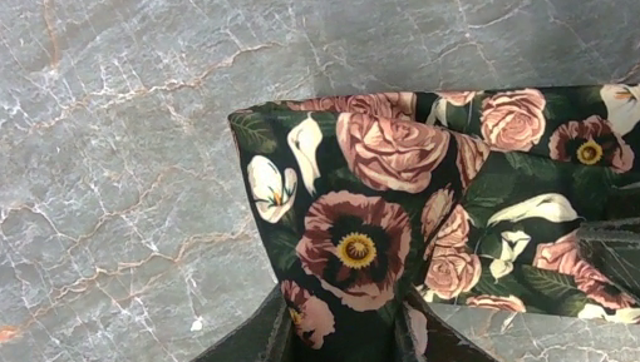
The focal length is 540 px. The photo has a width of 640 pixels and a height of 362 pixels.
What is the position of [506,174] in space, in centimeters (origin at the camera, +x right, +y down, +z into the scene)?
(5.5, -0.2, 15.8)

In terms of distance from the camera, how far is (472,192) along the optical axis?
0.161 meters

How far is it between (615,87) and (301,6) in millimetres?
96

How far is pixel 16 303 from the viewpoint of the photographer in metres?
0.219

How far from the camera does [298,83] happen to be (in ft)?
0.583

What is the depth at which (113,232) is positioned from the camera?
203 millimetres

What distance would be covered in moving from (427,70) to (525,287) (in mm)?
73

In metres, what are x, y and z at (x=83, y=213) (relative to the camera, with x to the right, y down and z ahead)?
(-0.087, 0.012, 0.205)

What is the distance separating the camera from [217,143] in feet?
0.616

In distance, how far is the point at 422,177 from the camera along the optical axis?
0.104m

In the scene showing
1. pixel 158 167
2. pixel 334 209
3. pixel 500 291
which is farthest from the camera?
pixel 158 167

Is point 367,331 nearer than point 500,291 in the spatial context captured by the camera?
Yes

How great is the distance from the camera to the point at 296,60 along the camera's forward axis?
0.177 meters

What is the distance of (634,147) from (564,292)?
47mm

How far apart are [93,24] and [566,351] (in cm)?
19.2

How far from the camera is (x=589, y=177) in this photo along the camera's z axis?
0.501 feet

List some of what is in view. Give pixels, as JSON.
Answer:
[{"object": "floral tie", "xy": [400, 203]}]

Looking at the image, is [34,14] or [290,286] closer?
[290,286]
